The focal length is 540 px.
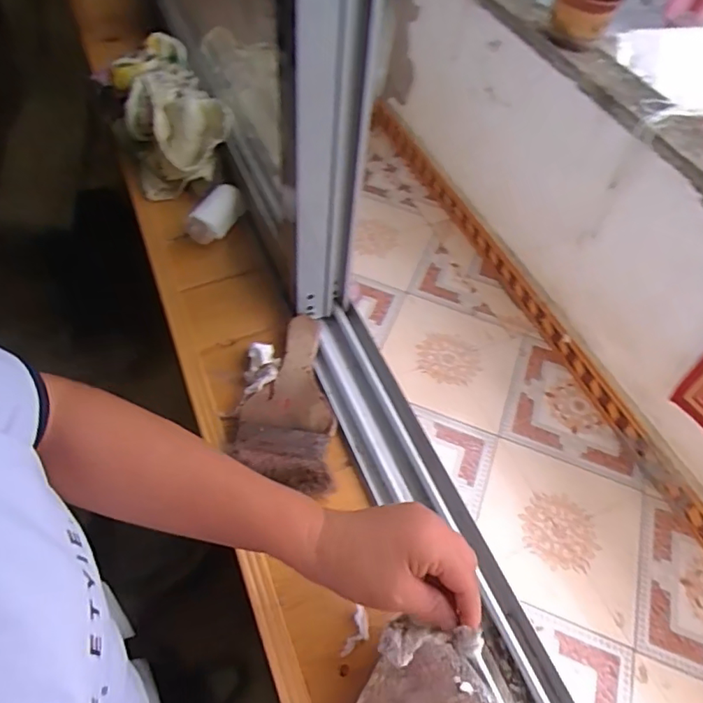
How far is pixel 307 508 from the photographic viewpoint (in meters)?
0.366

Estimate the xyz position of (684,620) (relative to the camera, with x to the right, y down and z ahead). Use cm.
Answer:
(79.1, 64.0, 129.0)

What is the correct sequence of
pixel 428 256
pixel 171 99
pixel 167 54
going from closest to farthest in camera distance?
pixel 171 99 → pixel 167 54 → pixel 428 256

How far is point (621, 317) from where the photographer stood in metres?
1.488

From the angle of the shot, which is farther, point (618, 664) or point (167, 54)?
point (618, 664)

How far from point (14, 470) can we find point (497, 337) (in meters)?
1.654

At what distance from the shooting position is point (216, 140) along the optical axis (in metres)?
0.704

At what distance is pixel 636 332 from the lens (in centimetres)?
144.2

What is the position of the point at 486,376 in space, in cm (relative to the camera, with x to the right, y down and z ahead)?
(42.1, 7.8, 169.7)

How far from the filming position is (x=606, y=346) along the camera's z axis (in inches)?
61.14

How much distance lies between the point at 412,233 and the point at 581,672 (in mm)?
1456

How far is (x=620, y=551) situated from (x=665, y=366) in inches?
18.96

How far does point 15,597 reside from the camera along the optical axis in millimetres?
222

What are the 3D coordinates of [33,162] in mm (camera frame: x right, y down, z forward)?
(-747, -445, 1277)

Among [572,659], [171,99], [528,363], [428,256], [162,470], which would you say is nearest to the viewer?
[162,470]

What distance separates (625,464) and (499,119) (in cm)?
115.1

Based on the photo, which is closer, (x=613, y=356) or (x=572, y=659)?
(x=572, y=659)

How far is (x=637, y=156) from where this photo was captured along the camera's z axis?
1.305 meters

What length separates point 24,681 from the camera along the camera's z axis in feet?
0.694

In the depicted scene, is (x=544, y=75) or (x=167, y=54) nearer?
(x=167, y=54)

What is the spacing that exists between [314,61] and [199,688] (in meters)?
1.177

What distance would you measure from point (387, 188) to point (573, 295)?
3.149 ft

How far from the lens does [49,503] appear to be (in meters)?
0.271
